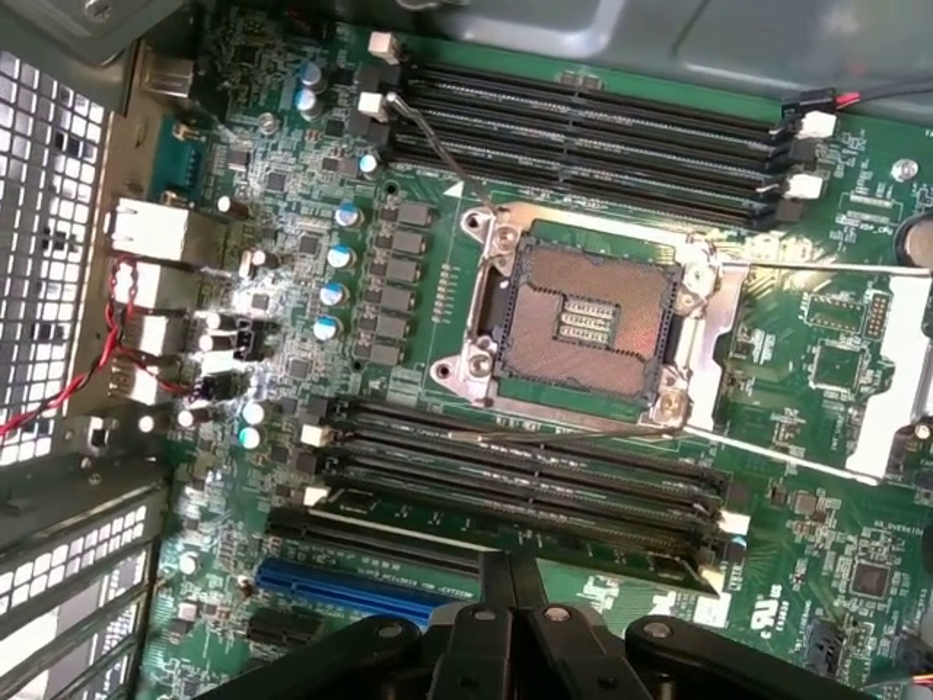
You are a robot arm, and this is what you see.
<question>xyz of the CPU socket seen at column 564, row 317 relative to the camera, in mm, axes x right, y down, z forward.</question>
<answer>(37, -15, 211)</answer>
